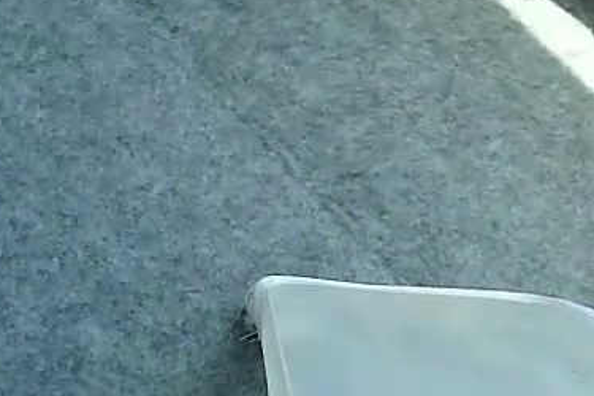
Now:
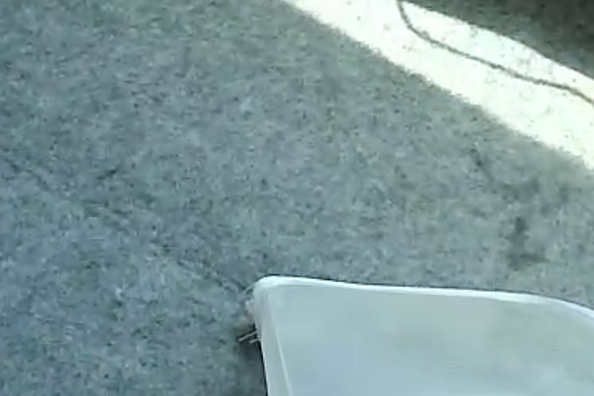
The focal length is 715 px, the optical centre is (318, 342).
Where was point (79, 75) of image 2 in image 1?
[347, 75]
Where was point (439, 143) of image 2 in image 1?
out of view
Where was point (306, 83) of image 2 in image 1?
[558, 140]
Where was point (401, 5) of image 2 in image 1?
out of view
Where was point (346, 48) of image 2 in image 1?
out of view
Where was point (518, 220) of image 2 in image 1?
out of view
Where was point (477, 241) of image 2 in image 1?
out of view
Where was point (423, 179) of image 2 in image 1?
out of view
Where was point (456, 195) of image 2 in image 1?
out of view
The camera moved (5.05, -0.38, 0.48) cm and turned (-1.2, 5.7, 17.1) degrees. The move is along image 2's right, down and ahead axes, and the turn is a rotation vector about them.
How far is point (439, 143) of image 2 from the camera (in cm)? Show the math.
Same point in image 1: out of view, so can't triangulate
Depth by eye ~ 33.1 cm
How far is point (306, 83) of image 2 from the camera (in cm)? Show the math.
Same point in image 1: (558, 140)
Lens distortion: small
Corrected for the turn = (558, 140) rotated by (1.2, -5.7, -17.1) degrees = (413, 78)
Parallax in x = 413 - 306 = 107 px
Pixels from centre = 413 - 318 = 95 px
Depth = (focal length * move right - pixels from centre * move ahead) / parallax = (715 * 5.05 - 95 * 0.48) / 107 = (3610.75 - 45.6) / 107 = 3565.15 / 107 = 33.3 cm
